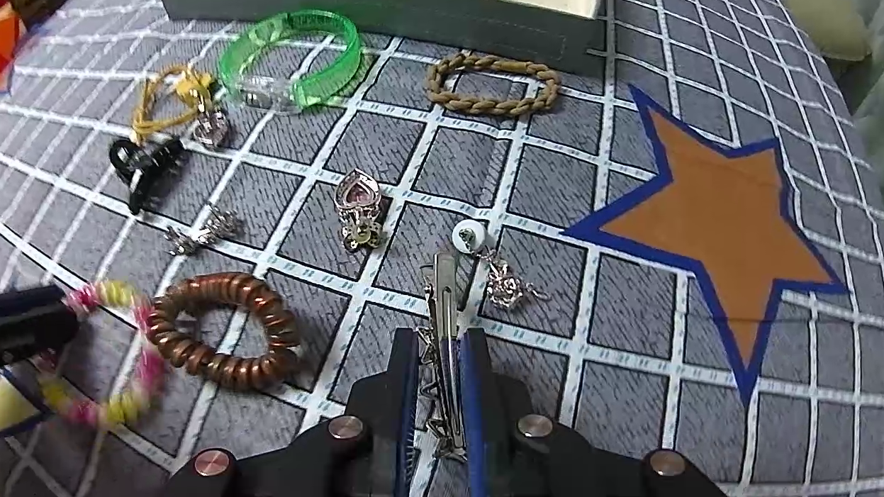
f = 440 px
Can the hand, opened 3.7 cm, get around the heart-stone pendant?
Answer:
yes
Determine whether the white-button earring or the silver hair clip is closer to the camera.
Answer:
the silver hair clip
